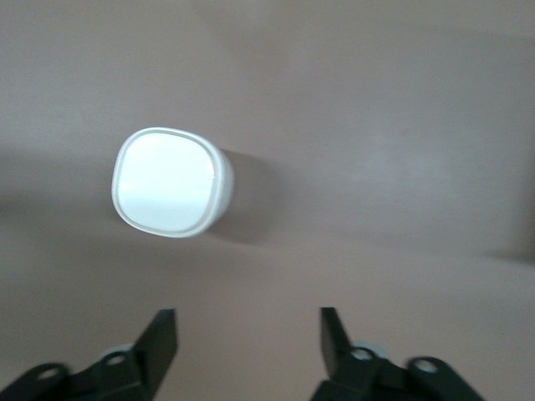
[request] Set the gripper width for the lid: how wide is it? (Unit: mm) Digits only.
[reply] 131
